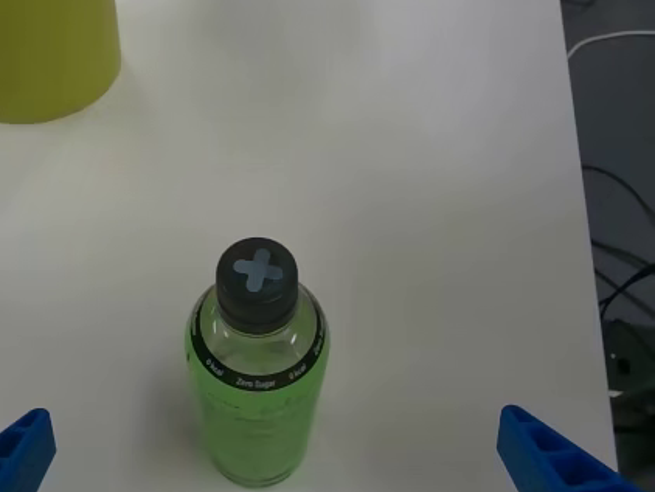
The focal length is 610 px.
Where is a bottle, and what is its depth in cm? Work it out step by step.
Pixel: (258, 357)
Edges: (192, 375), (327, 348)
Size in the image = √((327 - 192)² + (375 - 348)²) = 138 px
Real size ≈ 5.8 cm
Distance = focal length · real size / size in the image = 610 · 5.8 / 138 = 25.6 cm
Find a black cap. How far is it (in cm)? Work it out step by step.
Pixel: (250, 284)
Edges: (256, 238), (256, 332)
Size in the image = 332 - 238 = 94 px
Real size ≈ 3.5 cm
Distance = focal length · real size / size in the image = 610 · 3.5 / 94 = 22.7 cm
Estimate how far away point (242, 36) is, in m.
0.62
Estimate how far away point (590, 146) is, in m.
1.64
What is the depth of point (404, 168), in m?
0.52
